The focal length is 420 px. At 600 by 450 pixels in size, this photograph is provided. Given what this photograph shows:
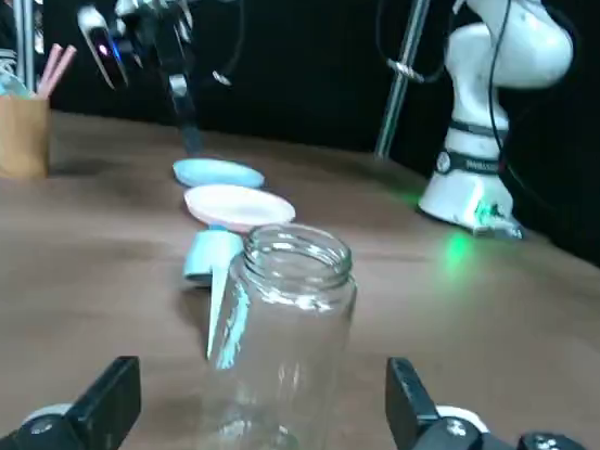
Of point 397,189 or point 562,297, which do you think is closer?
point 562,297

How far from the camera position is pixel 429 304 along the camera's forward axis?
0.54 metres

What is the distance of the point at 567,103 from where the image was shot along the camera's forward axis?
85.6 cm

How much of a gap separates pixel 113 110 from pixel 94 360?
1.07 m

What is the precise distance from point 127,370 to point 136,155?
89.0 cm

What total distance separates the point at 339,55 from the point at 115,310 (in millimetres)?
1185

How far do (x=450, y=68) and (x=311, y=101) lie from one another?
1.980 feet

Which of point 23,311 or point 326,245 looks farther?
point 23,311

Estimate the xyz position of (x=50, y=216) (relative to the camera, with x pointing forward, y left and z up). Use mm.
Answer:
(564, 342, 12)

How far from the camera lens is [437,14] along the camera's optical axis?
4.300 feet

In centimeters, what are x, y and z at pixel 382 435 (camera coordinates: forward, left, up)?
(32.5, -6.4, -16.3)

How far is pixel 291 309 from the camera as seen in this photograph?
0.20 meters

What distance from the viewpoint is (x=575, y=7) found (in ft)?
2.74

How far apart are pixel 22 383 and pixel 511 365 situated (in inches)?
17.84

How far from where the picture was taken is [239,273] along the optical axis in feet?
0.70

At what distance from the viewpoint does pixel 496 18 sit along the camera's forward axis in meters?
0.76

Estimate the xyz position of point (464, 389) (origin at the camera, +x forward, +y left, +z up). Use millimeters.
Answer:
(395, -154, -155)

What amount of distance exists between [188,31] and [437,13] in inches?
40.47

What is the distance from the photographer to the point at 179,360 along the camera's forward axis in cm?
35.6

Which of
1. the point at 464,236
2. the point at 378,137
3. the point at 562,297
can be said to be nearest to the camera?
the point at 562,297

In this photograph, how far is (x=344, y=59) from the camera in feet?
4.49

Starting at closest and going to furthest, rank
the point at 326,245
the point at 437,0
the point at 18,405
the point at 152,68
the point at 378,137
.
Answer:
1. the point at 326,245
2. the point at 18,405
3. the point at 152,68
4. the point at 437,0
5. the point at 378,137

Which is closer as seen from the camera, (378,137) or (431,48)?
(431,48)
